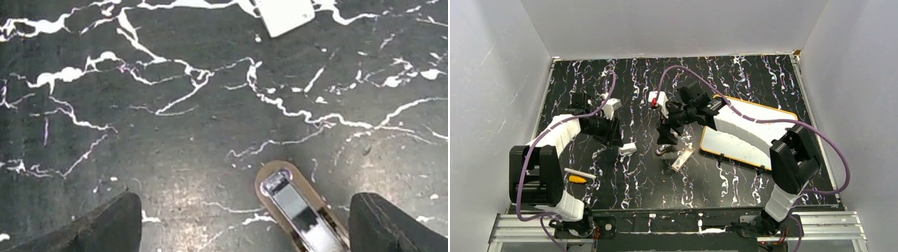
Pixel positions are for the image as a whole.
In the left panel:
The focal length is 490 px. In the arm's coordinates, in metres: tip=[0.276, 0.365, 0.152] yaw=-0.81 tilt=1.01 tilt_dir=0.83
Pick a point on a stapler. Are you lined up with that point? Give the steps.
Stapler: at (305, 230)
Spot straight below the gripper: (274, 204)
Offset right in the picture ≈ 0.017 m
Offset up in the picture ≈ -0.013 m
Picture right, in the arm's axes = (cos(yaw), sin(yaw)) = (cos(-0.81), sin(-0.81)) = (0.689, -0.724)
Picture up, in the arm's axes = (-sin(yaw), cos(yaw)) = (0.724, 0.689)
Move = offset right × picture right + offset up × picture up = 0.017 × (0.689, -0.724) + (-0.013) × (0.724, 0.689) = (0.002, -0.021) m
Target = tip + move = (0.276, 0.365) + (0.002, -0.021) = (0.278, 0.344) m
Length of the move = √(0.002² + (-0.021)²) = 0.021 m
Lined up (within 0.02 m)? 0.021 ≥ 0.02, so no
